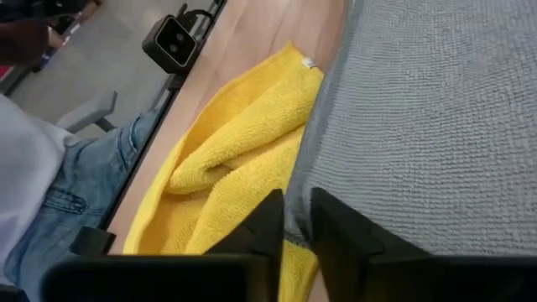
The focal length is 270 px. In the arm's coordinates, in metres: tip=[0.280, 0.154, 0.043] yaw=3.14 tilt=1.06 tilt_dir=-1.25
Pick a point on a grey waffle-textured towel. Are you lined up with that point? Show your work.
Grey waffle-textured towel: at (418, 150)
Going straight down, the gripper lands at: (311, 213)
Offset right in the image ≈ 0.049 m
Offset up in the image ≈ 0.018 m
Image right, in the arm's axes = (cos(yaw), sin(yaw)) = (cos(3.14), sin(3.14)) = (-1.000, 0.002)
Image up, in the arm's axes = (-sin(yaw), cos(yaw)) = (-0.002, -1.000)
Move = offset right × image right + offset up × image up = 0.049 × (-1.000, 0.002) + 0.018 × (-0.002, -1.000) = (-0.049, -0.018) m
Goal = tip + move = (0.280, 0.154) + (-0.049, -0.018) = (0.231, 0.136) m
Distance to move = √((-0.049)² + (-0.018)²) = 0.052 m
Lined up (within 0.02 m)? 0.052 ≥ 0.02, so no
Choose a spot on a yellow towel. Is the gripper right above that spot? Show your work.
Yellow towel: at (230, 162)
Going straight down, the gripper lands at: (311, 213)
Offset right in the image ≈ -0.052 m
Offset up in the image ≈ 0.047 m
Image right, in the arm's axes = (cos(yaw), sin(yaw)) = (cos(3.14), sin(3.14)) = (-1.000, 0.002)
Image up, in the arm's axes = (-sin(yaw), cos(yaw)) = (-0.002, -1.000)
Move = offset right × image right + offset up × image up = -0.052 × (-1.000, 0.002) + 0.047 × (-0.002, -1.000) = (0.052, -0.047) m
Goal = tip + move = (0.280, 0.154) + (0.052, -0.047) = (0.332, 0.107) m
Distance to move = √(0.052² + (-0.047)²) = 0.070 m
Lined up (within 0.02 m)? 0.070 ≥ 0.02, so no
